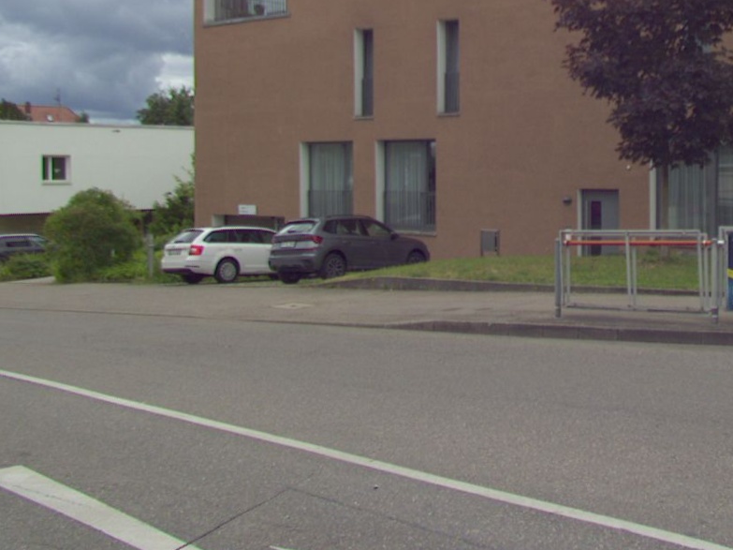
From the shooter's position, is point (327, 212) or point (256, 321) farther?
point (327, 212)

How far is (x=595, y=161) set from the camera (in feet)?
74.0

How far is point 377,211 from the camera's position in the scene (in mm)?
27621

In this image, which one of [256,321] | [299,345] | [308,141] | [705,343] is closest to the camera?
[705,343]

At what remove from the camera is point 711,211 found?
2102cm

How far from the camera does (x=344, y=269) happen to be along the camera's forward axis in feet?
71.3

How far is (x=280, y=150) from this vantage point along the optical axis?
30.0 metres

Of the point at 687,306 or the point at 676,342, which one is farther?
the point at 687,306

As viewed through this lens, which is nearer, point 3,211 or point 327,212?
point 327,212

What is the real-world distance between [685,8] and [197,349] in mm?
9232

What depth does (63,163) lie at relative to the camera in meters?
64.7

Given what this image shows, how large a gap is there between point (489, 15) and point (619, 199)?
239 inches

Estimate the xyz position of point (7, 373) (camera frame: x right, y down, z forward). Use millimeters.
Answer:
(-3631, 951, 10536)

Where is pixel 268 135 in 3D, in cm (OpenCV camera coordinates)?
(-304, -432, 3026)

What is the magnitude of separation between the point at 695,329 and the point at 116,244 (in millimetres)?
24506

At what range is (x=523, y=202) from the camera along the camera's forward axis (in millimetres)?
24105

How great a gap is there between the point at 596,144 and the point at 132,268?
53.5ft

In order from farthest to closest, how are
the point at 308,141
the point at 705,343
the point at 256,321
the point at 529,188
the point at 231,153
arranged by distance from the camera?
the point at 231,153, the point at 308,141, the point at 529,188, the point at 256,321, the point at 705,343

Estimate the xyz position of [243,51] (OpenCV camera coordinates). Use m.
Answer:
(-3.90, -7.04, 30.77)

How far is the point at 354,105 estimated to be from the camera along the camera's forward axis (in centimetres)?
2779

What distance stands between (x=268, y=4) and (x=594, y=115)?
1278 cm

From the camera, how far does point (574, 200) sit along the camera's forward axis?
23133 millimetres

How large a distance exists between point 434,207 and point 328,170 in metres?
4.72
